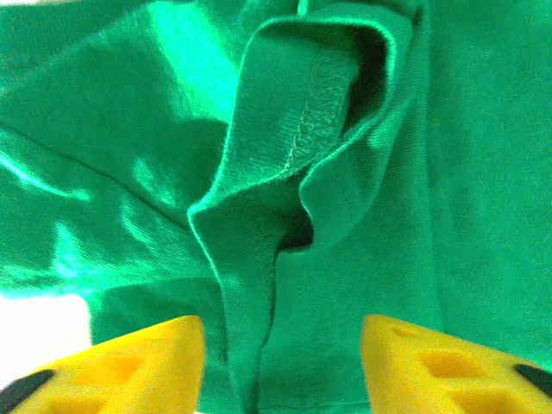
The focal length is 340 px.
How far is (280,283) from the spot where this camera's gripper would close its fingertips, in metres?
0.030

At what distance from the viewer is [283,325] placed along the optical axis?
12.9 centimetres

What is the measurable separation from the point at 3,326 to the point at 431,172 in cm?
19.5

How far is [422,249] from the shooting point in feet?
0.396

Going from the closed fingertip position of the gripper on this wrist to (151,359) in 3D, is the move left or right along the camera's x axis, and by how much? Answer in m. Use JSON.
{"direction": "left", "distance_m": 0.027}

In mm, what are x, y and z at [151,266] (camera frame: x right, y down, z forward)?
(-46, 22, 124)

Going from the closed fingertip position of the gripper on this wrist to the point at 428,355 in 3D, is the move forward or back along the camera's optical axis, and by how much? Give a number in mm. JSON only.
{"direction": "back", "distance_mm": 23}

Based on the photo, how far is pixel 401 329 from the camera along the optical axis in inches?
3.16

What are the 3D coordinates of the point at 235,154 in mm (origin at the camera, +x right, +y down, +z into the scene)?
(-11, -14, 94)

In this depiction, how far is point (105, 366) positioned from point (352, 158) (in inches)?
3.26

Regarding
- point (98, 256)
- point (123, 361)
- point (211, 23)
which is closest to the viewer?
point (123, 361)

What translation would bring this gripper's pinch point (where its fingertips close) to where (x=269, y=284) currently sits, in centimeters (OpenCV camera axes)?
(-0.4, -0.7, 2.9)

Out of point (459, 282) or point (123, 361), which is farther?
point (459, 282)

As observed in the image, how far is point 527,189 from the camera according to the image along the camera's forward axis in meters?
0.117

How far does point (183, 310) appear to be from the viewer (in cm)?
13.7

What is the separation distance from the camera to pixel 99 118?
0.367 feet

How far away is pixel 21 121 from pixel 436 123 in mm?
138

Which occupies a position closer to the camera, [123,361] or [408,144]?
[123,361]

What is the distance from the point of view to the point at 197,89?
108mm

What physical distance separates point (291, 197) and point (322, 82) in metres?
0.038

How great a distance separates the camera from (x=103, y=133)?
114 mm

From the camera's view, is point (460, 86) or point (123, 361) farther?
point (460, 86)

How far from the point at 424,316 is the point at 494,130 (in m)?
0.072

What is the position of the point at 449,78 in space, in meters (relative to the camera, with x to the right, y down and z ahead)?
(0.054, -0.040, 0.106)

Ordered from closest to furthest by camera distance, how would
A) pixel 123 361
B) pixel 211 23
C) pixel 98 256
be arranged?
1. pixel 123 361
2. pixel 211 23
3. pixel 98 256

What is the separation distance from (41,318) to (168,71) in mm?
127

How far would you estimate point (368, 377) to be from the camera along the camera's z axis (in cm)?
8.7
